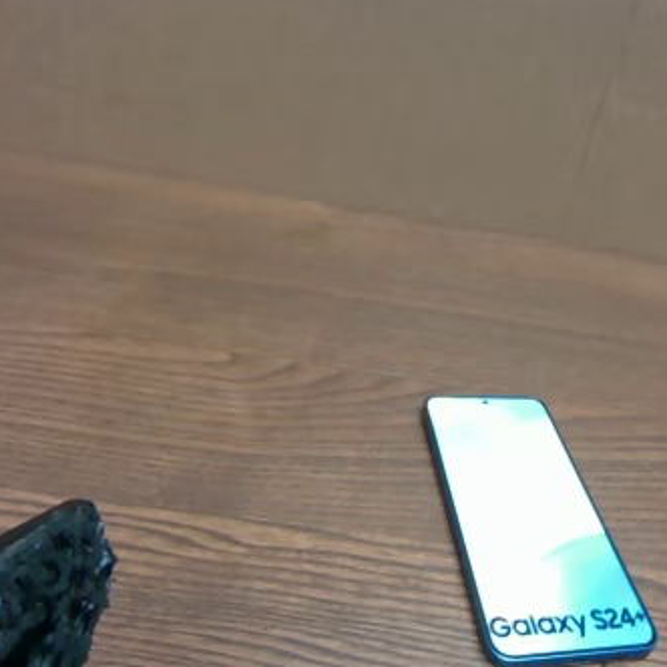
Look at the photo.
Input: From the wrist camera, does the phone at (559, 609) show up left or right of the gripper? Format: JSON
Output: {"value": "right"}
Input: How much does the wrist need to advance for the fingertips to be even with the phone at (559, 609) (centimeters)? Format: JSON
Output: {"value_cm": 11.9}
